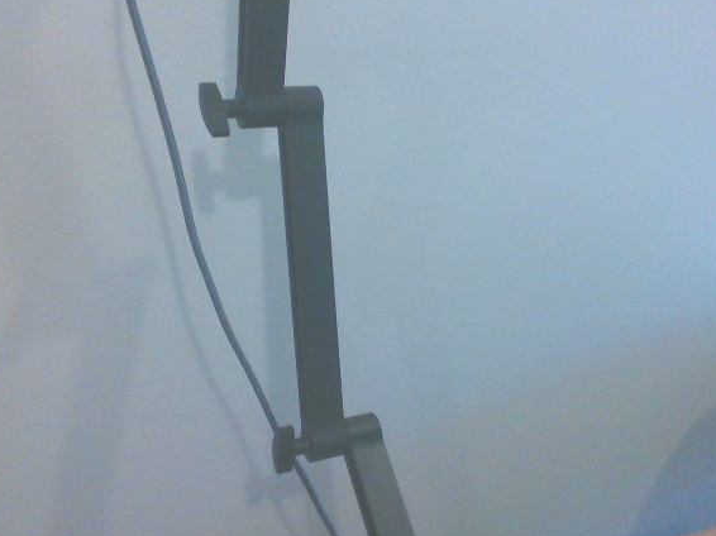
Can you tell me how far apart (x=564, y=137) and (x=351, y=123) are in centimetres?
21.4

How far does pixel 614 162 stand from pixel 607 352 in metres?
0.21

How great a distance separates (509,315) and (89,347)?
38.8 cm

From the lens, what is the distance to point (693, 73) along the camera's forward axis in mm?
745

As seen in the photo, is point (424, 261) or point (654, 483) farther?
point (654, 483)

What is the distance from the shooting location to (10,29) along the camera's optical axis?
1.649ft

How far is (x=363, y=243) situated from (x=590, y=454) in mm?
401

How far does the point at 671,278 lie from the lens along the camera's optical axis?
0.82m

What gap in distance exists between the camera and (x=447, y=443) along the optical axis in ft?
2.53

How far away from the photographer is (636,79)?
0.72 meters

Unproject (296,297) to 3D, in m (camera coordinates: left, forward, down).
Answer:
(0.040, 0.502, 0.020)

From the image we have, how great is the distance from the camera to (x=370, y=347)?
2.271 feet

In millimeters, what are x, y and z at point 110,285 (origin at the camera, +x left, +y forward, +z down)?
(188, 579, 13)

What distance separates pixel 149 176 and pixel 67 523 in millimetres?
297

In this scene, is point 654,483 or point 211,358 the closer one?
point 211,358

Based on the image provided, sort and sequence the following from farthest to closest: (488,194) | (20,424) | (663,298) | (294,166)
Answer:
(663,298), (488,194), (20,424), (294,166)

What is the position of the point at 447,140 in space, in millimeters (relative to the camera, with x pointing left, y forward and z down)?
(-76, 656, -109)

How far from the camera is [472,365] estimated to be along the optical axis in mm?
749

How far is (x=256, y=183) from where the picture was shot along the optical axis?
1.967ft

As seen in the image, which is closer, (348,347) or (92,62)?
(92,62)

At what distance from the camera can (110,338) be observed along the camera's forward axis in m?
0.59

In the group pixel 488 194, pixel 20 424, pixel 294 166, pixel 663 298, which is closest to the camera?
pixel 294 166

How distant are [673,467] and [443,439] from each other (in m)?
0.34
